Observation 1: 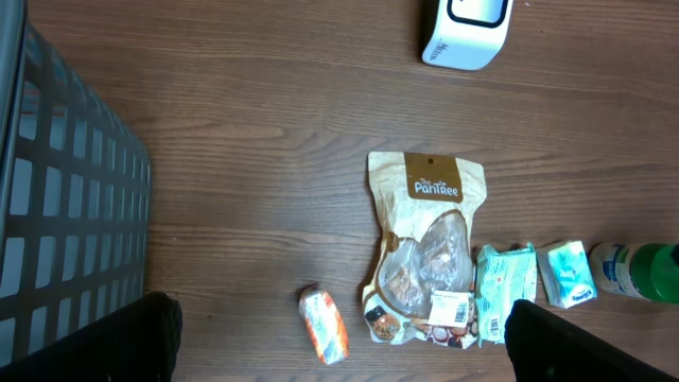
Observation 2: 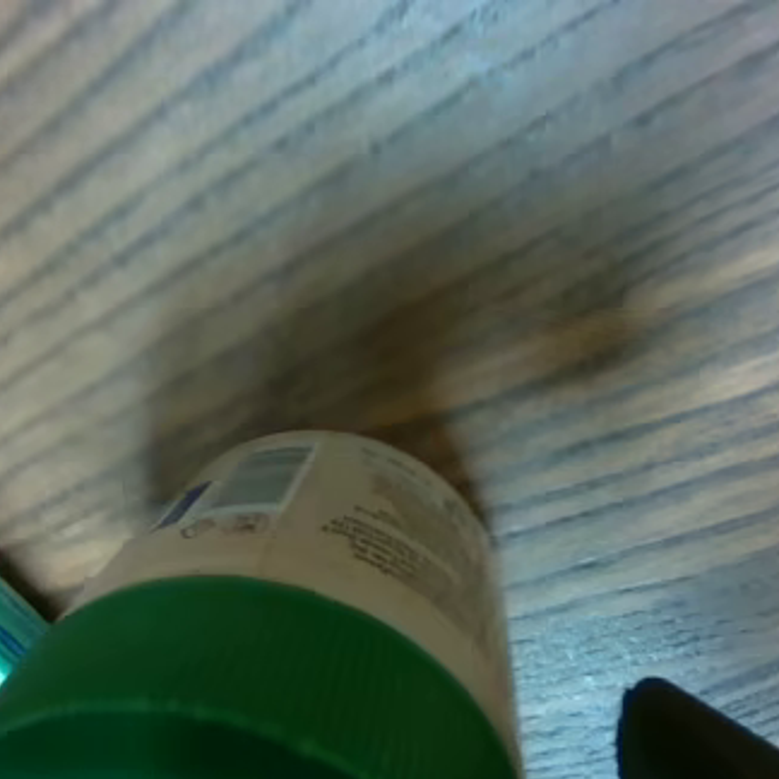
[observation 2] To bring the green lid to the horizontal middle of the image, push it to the right.
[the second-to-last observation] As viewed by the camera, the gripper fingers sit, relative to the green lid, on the left.
